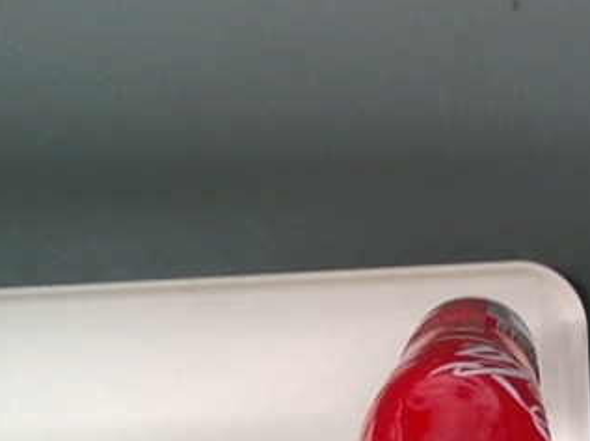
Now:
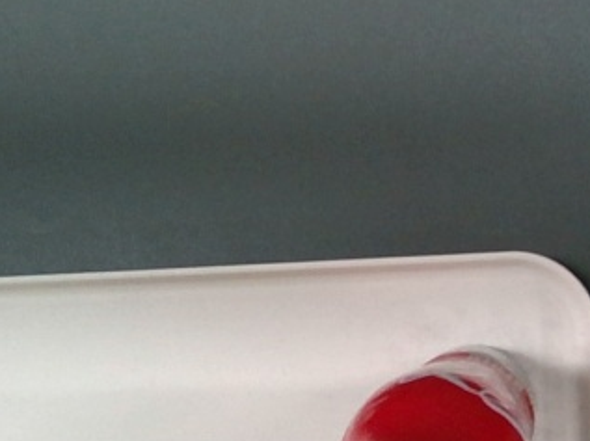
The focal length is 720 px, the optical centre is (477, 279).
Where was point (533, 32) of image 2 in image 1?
[533, 88]
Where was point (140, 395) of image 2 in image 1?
[217, 379]
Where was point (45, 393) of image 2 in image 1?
[139, 378]
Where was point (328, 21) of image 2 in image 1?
[369, 78]
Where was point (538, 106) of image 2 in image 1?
[538, 147]
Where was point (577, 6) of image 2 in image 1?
[568, 67]
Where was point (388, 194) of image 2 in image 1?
[417, 217]
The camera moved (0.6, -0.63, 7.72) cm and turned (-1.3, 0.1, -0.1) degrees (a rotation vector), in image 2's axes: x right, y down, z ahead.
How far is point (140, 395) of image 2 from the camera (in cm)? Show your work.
Match in image 1: (217, 379)
Lens distortion: small
With the camera's turn undone = (217, 379) rotated by (1.3, -0.1, 0.1) degrees = (216, 362)
Disparity in x = 216 - 140 = 76 px
Pixels from centre = 216 - 477 = -261 px
Depth = (focal length * move right - pixels from centre * move ahead) / disparity = (720 * 0.6 - (-261) * 7.72) / 76 = (432 - (-2014.92)) / 76 = 2446.92 / 76 = 32.2 cm
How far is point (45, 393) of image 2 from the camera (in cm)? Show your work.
Match in image 1: (139, 378)
Lens distortion: small
With the camera's turn undone = (139, 378) rotated by (1.3, -0.1, 0.1) degrees = (138, 361)
Disparity in x = 138 - 45 = 93 px
Pixels from centre = 138 - 477 = -339 px
Depth = (focal length * move right - pixels from centre * move ahead) / disparity = (720 * 0.6 - (-339) * 7.72) / 93 = (432 - (-2617.08)) / 93 = 3049.08 / 93 = 32.8 cm
